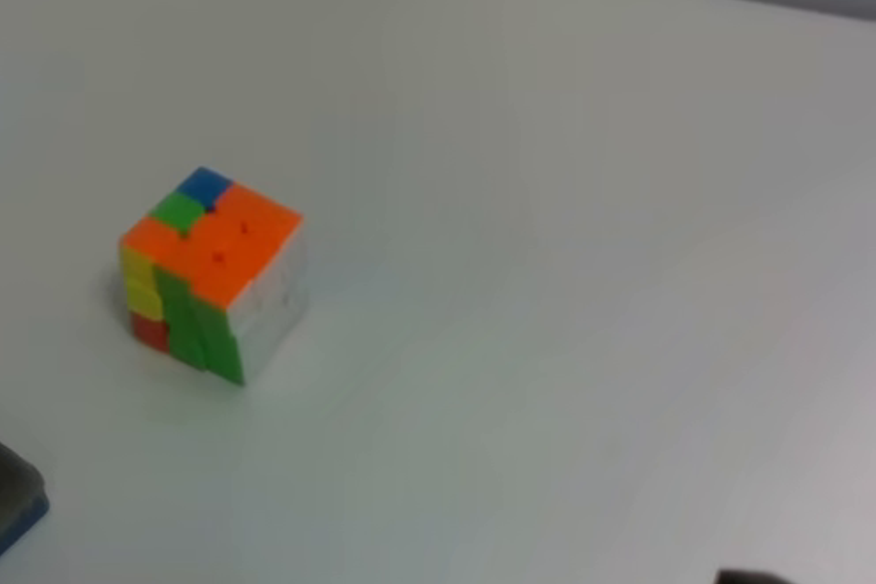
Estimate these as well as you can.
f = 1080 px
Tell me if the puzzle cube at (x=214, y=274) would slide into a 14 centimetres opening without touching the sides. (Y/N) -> Y
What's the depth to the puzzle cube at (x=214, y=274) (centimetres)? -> 42.1 centimetres
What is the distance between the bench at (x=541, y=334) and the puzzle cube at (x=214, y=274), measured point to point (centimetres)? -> 14.7 centimetres
